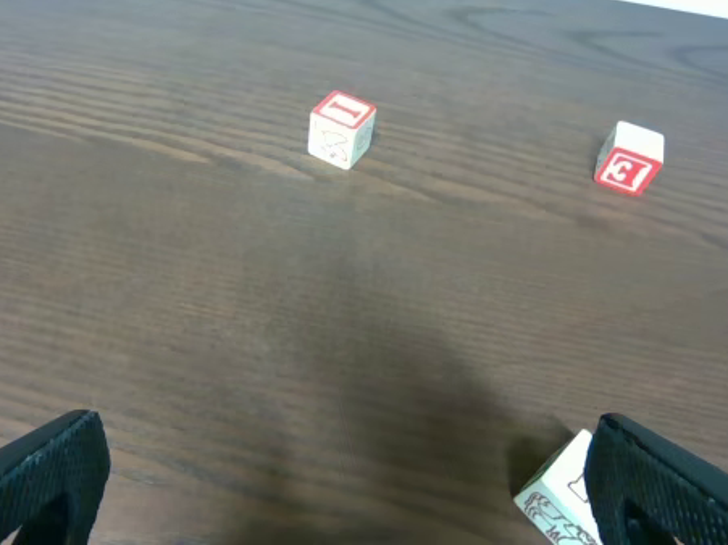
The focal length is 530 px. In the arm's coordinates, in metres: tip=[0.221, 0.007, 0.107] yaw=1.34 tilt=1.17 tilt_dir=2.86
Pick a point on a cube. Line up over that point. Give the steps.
Cube: at (344, 115)
Spot straight below the gripper: below the image
Offset right in the image ≈ 0.010 m
Offset up in the image ≈ 0.223 m
Image right, in the arm's axes = (cos(yaw), sin(yaw)) = (cos(1.34), sin(1.34)) = (0.229, 0.973)
Image up, in the arm's axes = (-sin(yaw), cos(yaw)) = (-0.973, 0.229)
Move = offset right × image right + offset up × image up = 0.010 × (0.229, 0.973) + 0.223 × (-0.973, 0.229) = (-0.215, 0.061) m
Goal = tip + move = (0.221, 0.007) + (-0.215, 0.061) = (0.006, 0.068) m
Length of the move = √((-0.215)² + 0.061²) = 0.223 m
Lined up before the move (within 0.02 m)? 0.223 ≥ 0.02, so no
